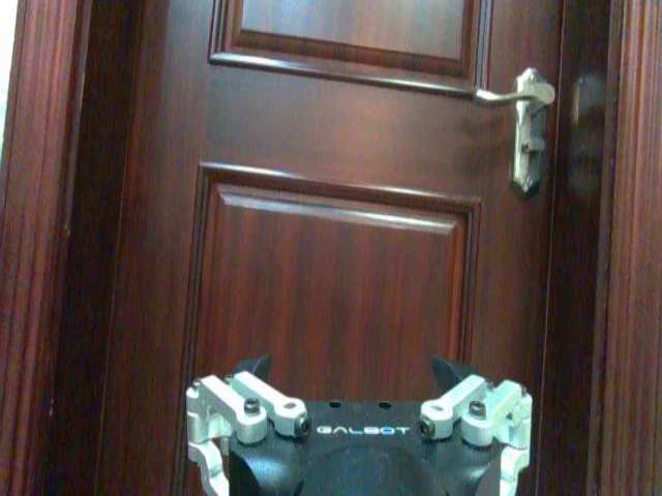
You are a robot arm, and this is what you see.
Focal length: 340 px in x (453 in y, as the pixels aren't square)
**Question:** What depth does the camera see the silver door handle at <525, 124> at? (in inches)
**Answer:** 20.9 in

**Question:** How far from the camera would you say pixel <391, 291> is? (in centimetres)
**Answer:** 53.6 cm

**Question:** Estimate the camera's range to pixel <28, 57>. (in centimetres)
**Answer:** 41.1 cm

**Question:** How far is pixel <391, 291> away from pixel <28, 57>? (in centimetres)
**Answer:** 53.6 cm

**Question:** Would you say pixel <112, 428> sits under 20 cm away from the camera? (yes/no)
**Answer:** No

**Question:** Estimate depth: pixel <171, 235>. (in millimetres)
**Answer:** 522 mm

